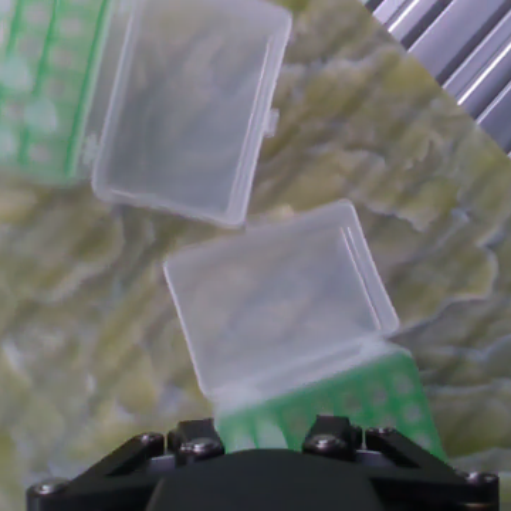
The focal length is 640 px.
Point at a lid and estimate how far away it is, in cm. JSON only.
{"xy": [278, 293], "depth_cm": 50.3}
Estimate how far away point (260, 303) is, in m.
0.502
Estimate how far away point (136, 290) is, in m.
0.489
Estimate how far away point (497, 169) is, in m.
0.523
